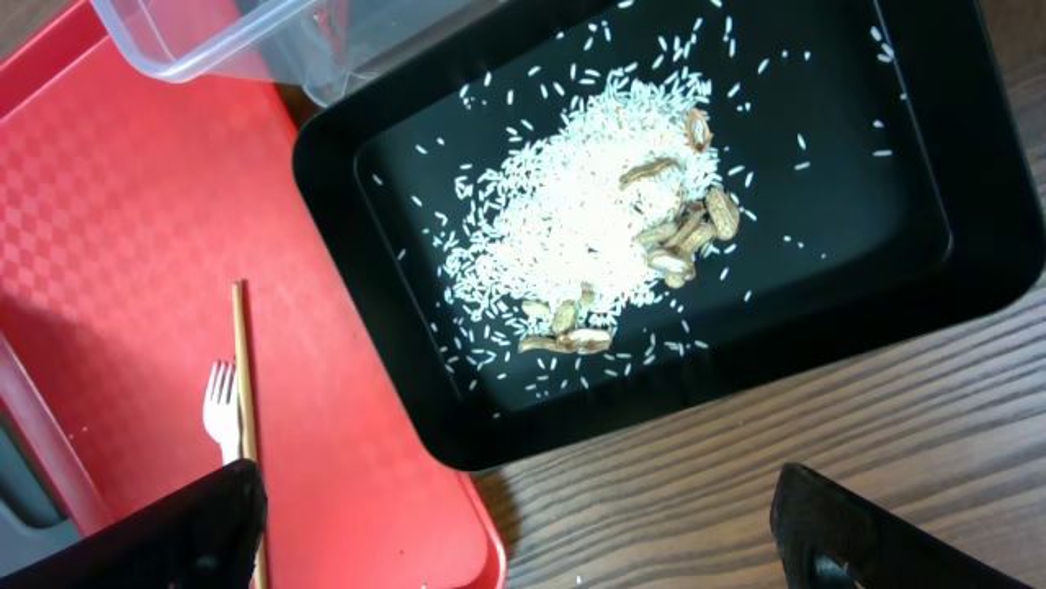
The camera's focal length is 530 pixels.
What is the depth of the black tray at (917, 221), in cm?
21.1
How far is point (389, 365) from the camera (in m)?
0.261
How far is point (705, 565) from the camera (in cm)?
29.1
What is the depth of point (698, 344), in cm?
26.3
